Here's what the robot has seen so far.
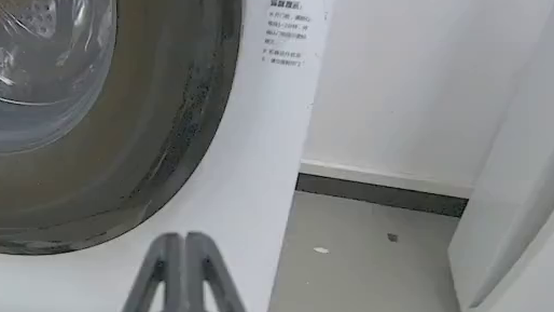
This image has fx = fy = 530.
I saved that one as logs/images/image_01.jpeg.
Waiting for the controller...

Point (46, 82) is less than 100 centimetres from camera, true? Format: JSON {"result": true}
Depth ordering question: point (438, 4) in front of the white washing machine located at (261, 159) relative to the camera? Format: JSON {"result": false}
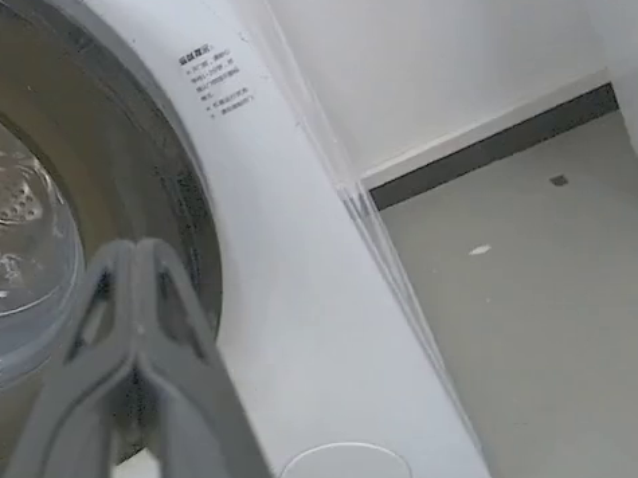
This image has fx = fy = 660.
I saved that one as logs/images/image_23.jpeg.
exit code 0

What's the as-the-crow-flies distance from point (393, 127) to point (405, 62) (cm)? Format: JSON {"result_cm": 9.2}
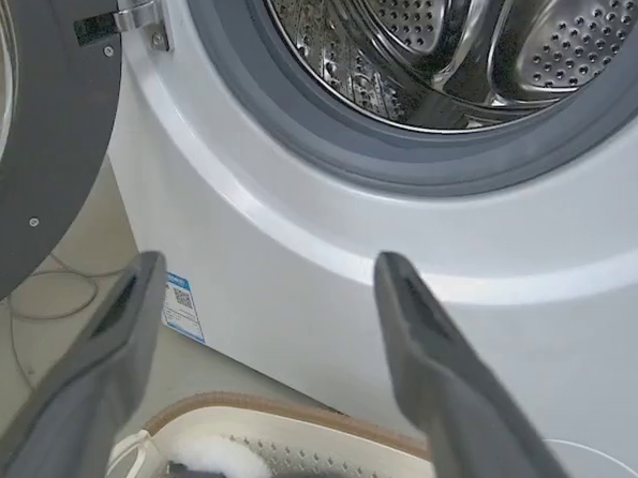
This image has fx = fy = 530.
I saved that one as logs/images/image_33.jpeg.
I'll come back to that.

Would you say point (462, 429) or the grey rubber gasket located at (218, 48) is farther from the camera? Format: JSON {"result": "grey rubber gasket located at (218, 48)"}
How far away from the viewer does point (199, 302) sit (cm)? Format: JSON {"result_cm": 60.8}
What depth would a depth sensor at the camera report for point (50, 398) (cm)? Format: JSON {"result_cm": 7.3}
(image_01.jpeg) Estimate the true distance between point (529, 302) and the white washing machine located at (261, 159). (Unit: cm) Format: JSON {"result_cm": 46.3}
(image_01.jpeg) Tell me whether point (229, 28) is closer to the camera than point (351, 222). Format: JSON {"result": true}
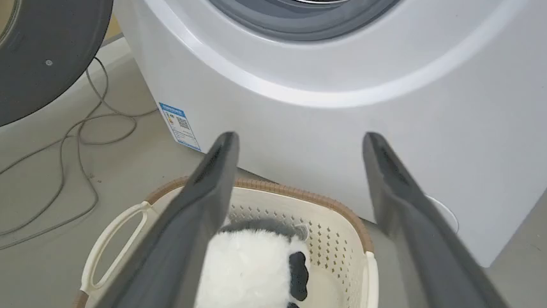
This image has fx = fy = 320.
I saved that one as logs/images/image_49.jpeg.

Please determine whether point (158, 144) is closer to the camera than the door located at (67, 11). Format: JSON {"result": false}
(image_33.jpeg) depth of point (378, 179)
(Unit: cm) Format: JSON {"result_cm": 40.7}
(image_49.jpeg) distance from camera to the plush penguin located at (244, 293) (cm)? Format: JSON {"result_cm": 36.3}
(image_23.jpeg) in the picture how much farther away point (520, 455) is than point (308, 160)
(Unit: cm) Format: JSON {"result_cm": 24.9}
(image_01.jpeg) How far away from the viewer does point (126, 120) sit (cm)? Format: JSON {"result_cm": 41.7}
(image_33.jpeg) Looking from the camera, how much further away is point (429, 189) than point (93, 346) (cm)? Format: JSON {"result_cm": 30.3}
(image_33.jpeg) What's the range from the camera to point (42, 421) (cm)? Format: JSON {"result_cm": 6.9}
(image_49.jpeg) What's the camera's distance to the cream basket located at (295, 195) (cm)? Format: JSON {"result_cm": 40.5}
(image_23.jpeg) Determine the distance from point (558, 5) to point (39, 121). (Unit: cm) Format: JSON {"result_cm": 74.4}
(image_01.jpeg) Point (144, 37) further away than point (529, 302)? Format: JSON {"result": false}
